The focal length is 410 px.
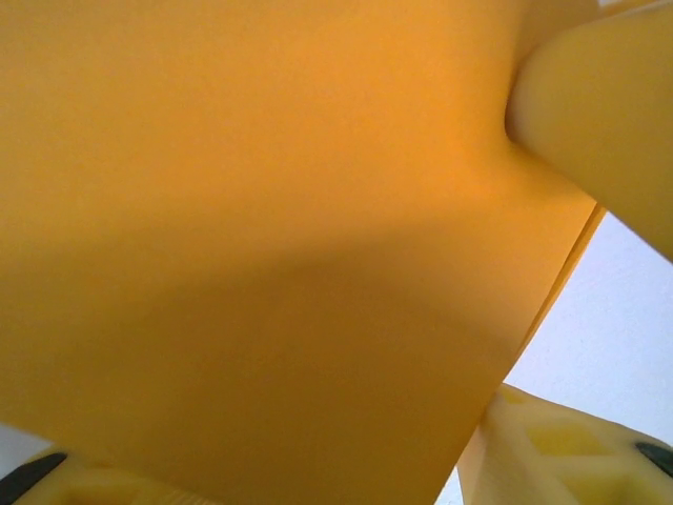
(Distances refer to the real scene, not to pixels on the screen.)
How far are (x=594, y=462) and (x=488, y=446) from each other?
0.053 ft

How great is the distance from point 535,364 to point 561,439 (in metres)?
0.097

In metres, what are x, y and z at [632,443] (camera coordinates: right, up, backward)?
(0.046, -0.029, -0.063)

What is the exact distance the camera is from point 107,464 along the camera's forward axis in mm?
62

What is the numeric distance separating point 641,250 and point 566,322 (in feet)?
0.190

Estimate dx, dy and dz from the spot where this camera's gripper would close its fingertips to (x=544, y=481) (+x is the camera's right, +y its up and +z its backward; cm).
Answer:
(2.7, 0.3, 3.7)

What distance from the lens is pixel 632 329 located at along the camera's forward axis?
0.189 m

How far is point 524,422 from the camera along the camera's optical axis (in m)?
0.070

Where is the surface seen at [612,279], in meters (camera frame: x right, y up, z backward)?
(0.117, -0.011, -0.172)

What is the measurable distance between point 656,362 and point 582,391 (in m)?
0.068

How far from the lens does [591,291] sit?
0.541ft

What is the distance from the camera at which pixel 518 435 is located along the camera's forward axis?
6.7 cm

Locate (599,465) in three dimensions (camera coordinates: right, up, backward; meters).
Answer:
(0.038, -0.031, -0.059)

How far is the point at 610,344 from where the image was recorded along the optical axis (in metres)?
0.180

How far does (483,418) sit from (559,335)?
10.5 centimetres

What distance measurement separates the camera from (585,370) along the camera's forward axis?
0.173m

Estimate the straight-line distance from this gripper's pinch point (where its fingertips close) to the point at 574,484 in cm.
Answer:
4.9

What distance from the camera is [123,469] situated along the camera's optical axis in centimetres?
6.2

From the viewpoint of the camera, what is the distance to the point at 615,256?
0.557 feet
